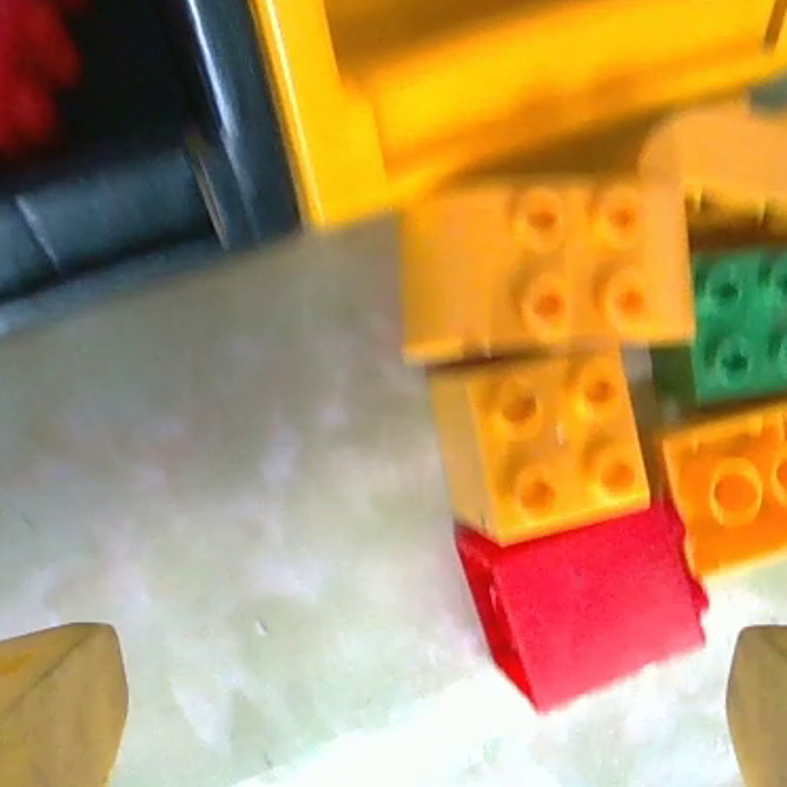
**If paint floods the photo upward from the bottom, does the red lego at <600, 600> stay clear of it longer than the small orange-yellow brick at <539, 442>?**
No

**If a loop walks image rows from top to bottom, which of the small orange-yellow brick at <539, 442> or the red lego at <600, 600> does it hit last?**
The red lego

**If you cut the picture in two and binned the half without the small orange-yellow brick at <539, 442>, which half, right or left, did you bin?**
Left

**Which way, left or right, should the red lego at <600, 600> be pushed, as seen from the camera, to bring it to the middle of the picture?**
Left

